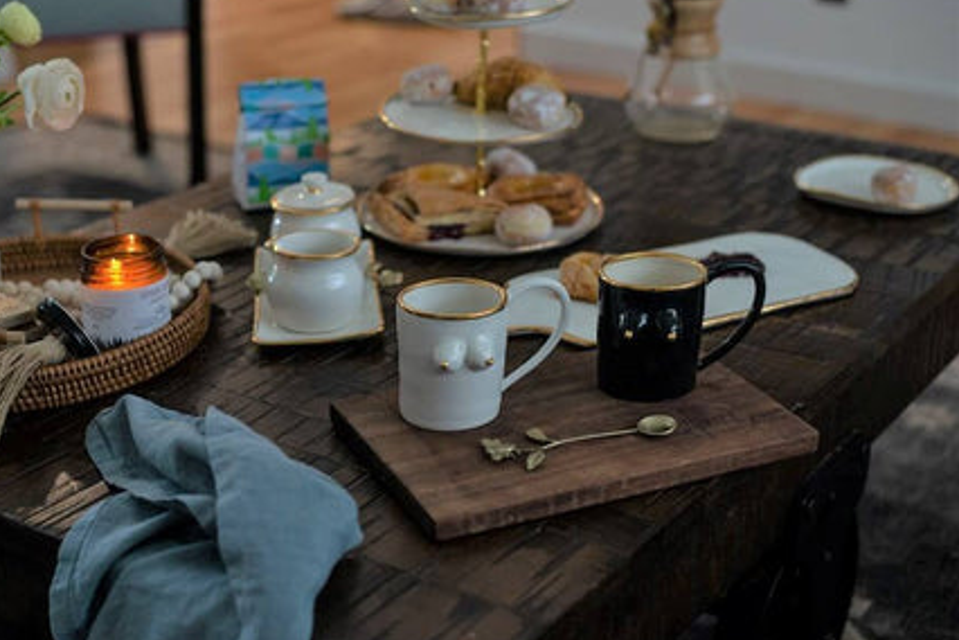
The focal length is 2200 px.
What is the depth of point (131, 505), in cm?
165.8
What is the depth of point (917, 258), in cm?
211.4
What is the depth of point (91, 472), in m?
1.72
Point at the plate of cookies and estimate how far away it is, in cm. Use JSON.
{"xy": [480, 215], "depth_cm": 214.6}
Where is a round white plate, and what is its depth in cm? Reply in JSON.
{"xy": [489, 240], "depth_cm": 213.8}
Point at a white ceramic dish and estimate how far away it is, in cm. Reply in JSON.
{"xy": [726, 296], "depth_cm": 199.5}
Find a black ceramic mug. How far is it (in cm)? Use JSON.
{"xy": [662, 321], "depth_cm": 176.2}
